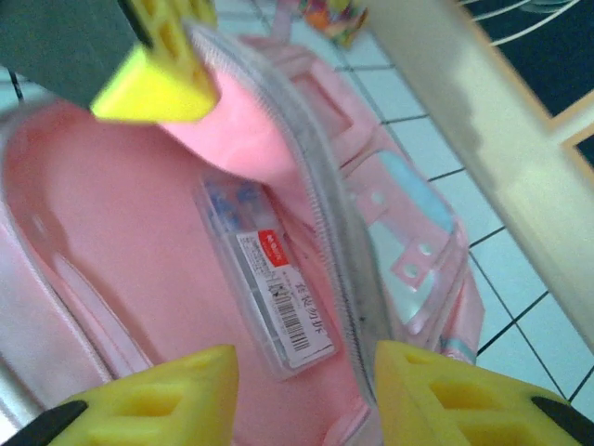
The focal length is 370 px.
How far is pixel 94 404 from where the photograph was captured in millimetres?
63

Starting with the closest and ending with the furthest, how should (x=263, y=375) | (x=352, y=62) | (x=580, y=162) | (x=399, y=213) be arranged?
1. (x=263, y=375)
2. (x=399, y=213)
3. (x=580, y=162)
4. (x=352, y=62)

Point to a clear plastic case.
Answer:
(264, 279)

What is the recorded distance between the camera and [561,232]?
1.595 feet

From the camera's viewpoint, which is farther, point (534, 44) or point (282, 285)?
point (534, 44)

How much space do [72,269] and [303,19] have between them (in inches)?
19.70

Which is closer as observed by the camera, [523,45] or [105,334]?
[105,334]

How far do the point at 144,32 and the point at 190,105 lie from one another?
30 millimetres

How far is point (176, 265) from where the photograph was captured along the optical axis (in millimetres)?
187

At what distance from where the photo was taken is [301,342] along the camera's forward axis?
0.649 feet

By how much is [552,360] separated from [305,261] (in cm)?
38.2

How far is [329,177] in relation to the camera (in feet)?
0.369

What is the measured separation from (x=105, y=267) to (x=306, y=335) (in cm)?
10.8

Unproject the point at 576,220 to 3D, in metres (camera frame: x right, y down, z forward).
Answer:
(0.364, -0.008, 0.471)

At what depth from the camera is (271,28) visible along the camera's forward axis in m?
0.496

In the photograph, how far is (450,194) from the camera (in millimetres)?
493

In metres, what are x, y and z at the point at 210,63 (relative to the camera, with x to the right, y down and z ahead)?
(-0.030, -0.056, 0.125)

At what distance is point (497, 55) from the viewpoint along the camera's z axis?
49.7 cm
